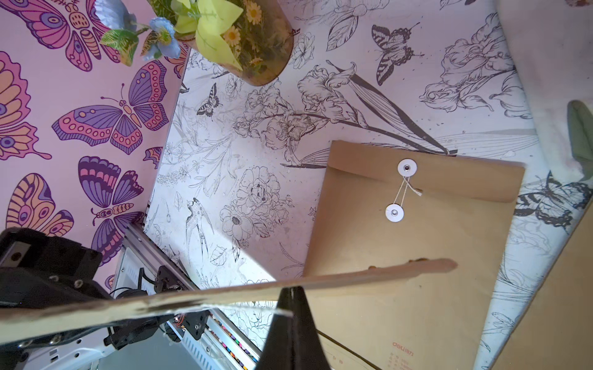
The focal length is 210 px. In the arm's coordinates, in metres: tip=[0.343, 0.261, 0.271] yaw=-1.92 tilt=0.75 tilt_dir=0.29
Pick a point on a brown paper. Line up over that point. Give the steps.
Brown paper: pixel (414, 329)
Going straight down, the gripper lands at: (374, 236)
Error right in the image ≈ 0.048 m
Error up in the image ≈ -0.114 m
Image right, in the arm's axes = (cos(yaw), sin(yaw)) = (cos(-1.92), sin(-1.92)) = (-0.342, -0.940)
Image up, in the arm's axes = (-sin(yaw), cos(yaw)) = (0.940, -0.342)
Move = error right × image right + error up × image up = 0.048 × (-0.342, -0.940) + (-0.114) × (0.940, -0.342) = (-0.124, -0.006) m
Goal = tip + move = (0.343, 0.261) + (-0.124, -0.006) = (0.219, 0.255) m
Distance to move = √((-0.124)² + (-0.006)²) = 0.124 m
Lined up before moving (within 0.02 m)? 0.124 ≥ 0.02, so no
